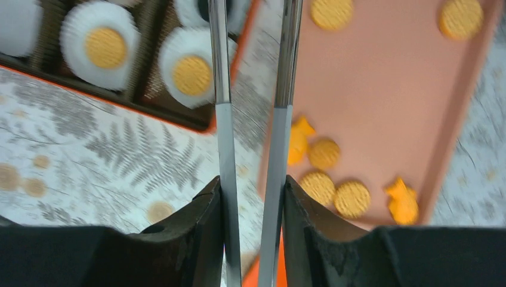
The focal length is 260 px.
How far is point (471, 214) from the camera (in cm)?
37.9
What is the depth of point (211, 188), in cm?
11.7
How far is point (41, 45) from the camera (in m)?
0.288
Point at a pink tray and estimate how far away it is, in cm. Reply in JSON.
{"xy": [387, 76], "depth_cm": 32.2}
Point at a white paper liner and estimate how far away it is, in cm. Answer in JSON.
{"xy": [97, 14], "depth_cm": 30.2}
